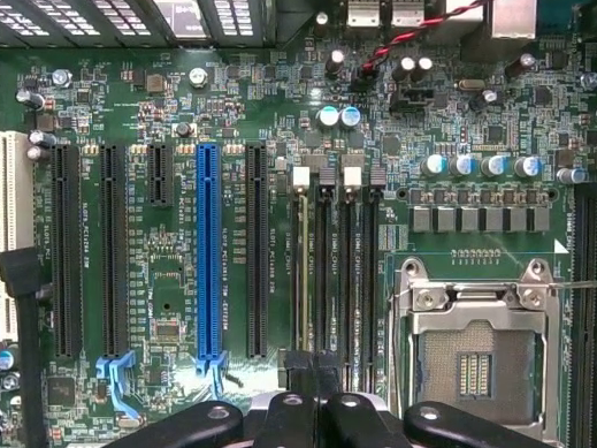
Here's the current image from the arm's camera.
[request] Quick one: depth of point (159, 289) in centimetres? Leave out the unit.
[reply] 19.5
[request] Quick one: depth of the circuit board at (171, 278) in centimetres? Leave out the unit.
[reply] 19.5
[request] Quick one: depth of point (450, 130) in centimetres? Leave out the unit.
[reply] 19.7
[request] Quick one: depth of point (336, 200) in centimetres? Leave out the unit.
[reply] 19.4
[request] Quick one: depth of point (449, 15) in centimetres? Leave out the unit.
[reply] 15.2
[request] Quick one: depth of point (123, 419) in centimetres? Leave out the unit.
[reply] 19.6
